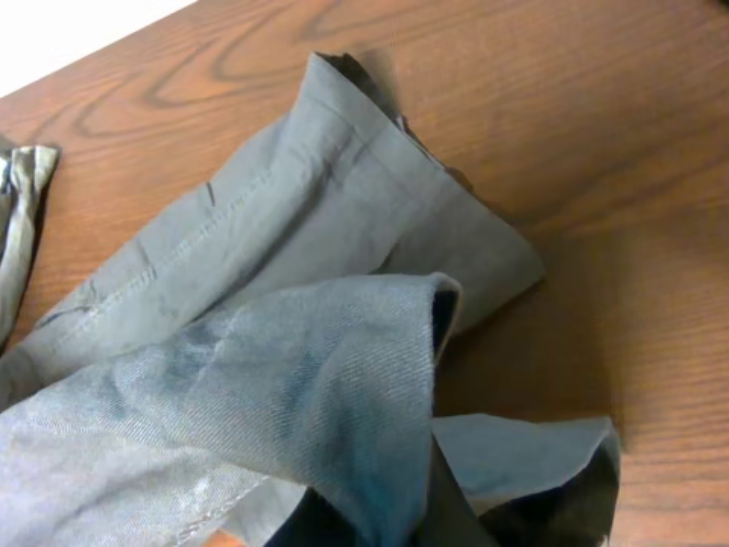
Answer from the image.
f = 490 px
(1) Can you tell how far point (681, 184) is from the camera, in inches?
Solution: 11.4
(2) how far point (702, 448) from point (448, 192)
In inches, please.
Solution: 8.5
(3) Depth of point (211, 189) from the viewer, in inches?
Solution: 17.2
(4) Distance to point (59, 23) exceeds distance to point (676, 412) by how much, in inches?
Solution: 11.7
(5) From this vantage point, how far off is point (463, 202), in inches?
Solution: 13.4
